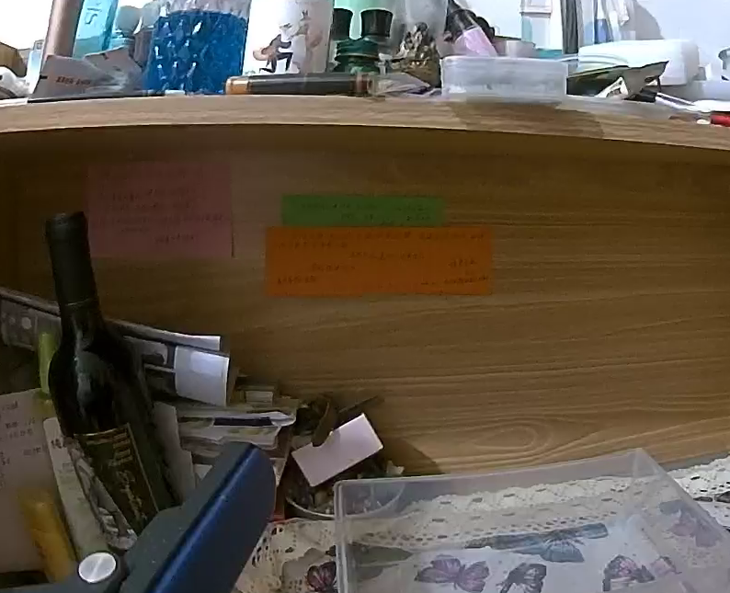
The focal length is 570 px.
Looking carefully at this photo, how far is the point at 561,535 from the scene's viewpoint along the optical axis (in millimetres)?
433

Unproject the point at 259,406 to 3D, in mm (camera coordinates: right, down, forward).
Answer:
(-87, 86, 443)

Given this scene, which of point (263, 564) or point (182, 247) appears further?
point (182, 247)

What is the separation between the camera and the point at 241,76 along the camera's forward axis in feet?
0.913

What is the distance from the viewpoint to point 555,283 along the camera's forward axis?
51.8cm

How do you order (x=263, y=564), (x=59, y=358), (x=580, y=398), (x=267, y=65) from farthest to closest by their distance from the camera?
(x=580, y=398), (x=263, y=564), (x=59, y=358), (x=267, y=65)

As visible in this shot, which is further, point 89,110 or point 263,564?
point 263,564

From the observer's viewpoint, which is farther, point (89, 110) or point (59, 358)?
point (59, 358)

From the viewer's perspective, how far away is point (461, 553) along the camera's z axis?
1.402 ft

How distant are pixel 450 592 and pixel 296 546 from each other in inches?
4.69

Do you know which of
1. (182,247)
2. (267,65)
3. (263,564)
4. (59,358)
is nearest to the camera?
(267,65)

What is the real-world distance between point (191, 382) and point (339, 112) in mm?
225

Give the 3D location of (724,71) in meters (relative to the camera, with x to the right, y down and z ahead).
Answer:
(0.304, -0.202, 0.392)

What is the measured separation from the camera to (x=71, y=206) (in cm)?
48.0

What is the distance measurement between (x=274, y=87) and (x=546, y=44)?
284mm

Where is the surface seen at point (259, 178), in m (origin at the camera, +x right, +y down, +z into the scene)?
(-0.096, -0.101, 0.487)

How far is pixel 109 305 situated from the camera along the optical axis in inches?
19.70

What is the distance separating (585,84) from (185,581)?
322mm

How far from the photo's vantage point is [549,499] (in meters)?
0.424

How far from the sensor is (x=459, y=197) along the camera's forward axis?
0.498 m

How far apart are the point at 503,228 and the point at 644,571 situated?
1.071 ft

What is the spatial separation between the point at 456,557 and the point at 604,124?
34.5cm

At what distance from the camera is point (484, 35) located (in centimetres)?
38.7
